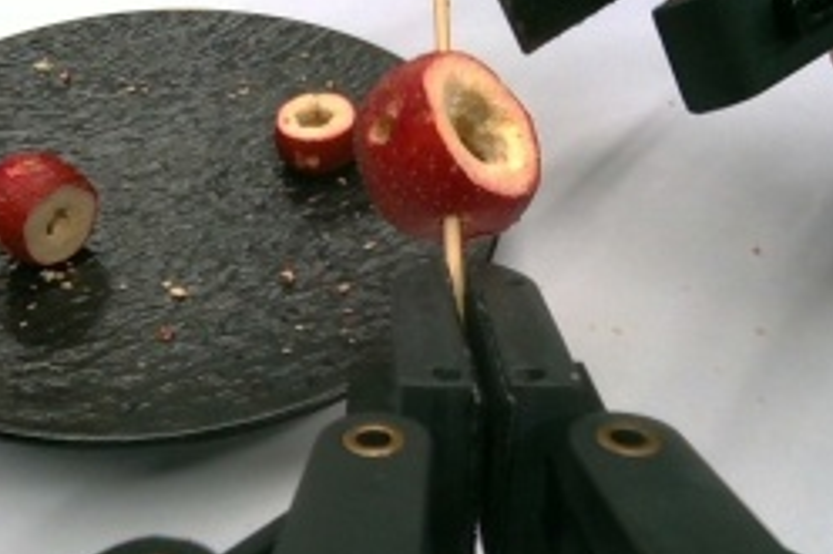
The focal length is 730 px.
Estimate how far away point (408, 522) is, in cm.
6.0
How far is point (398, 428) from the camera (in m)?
0.074
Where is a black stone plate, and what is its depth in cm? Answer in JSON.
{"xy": [58, 357], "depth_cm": 18.4}
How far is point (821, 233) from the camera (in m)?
0.268
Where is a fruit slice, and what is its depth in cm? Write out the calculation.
Position in the image: (38, 199)
Edges: (38, 152), (38, 263)
Size in pixels = 263 − 152 = 111 px
True size ≈ 3.0 cm
Depth = focal length × true size / size in pixels = 730 × 3.0 / 111 = 19.7 cm
